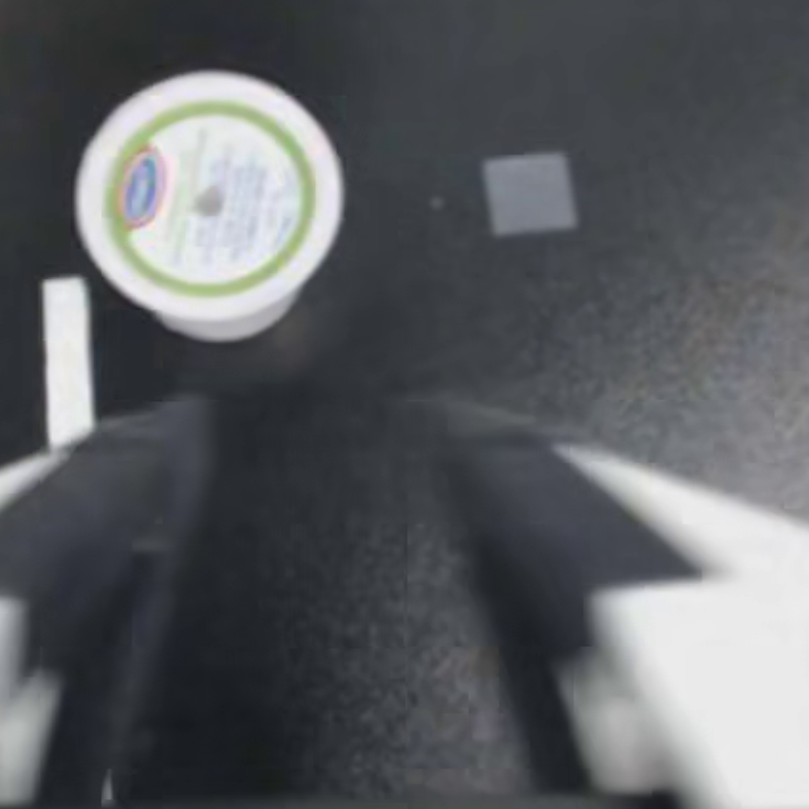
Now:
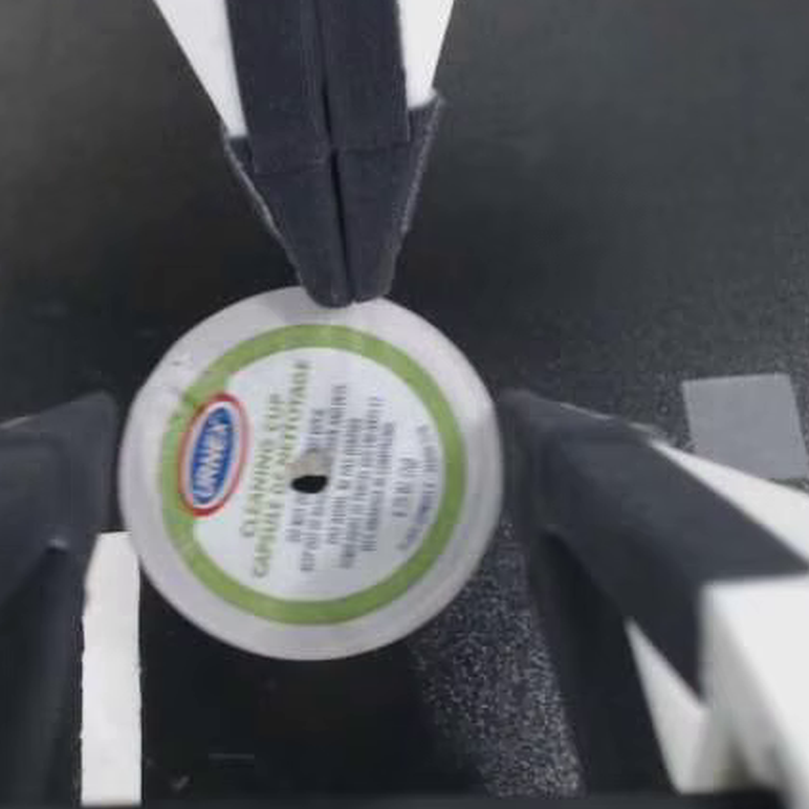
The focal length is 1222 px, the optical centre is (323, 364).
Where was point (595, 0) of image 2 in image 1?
out of view
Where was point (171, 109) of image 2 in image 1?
out of view
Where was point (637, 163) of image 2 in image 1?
out of view
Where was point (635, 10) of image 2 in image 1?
out of view
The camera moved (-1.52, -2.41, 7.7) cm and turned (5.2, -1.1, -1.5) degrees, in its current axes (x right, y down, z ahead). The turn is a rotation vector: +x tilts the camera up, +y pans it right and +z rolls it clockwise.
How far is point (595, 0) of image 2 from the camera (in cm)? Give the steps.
In image 1: out of view, so can't triangulate
Depth ≈ 22.6 cm
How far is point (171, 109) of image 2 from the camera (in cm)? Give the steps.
In image 1: out of view, so can't triangulate
Depth ≈ 21.9 cm
